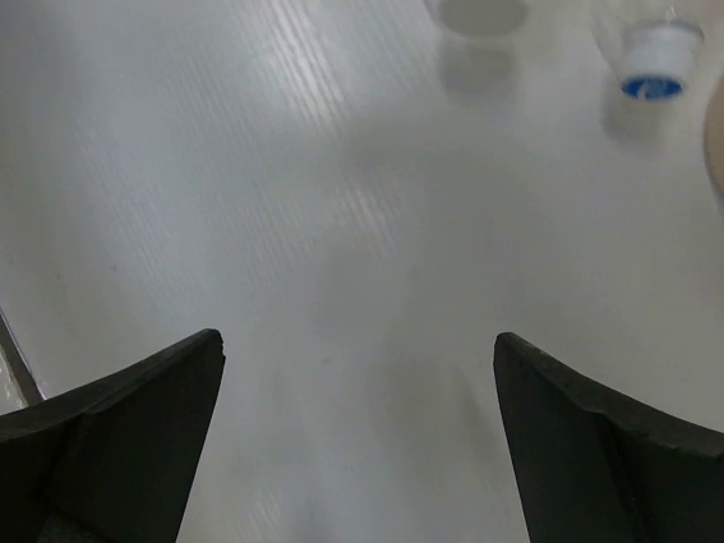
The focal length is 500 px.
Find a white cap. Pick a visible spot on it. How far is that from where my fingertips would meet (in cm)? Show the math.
Where the fingertips would meet: pixel (355, 343), depth ≈ 14.9 cm
White cap: pixel (660, 49), depth ≈ 21.4 cm
Forward = object depth − fingertip depth = 21.4 − 14.9 = 6.5 cm
Right of the fingertips ≈ 12.9 cm
Down from the fingertips ≈ -11.8 cm
Total distance = √(forward² + right² + down²) = √(6.5² + 12.9² + (-11.8)²) = 18.7 cm
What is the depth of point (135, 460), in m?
0.097
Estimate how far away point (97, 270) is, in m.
0.250
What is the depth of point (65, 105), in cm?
25.2
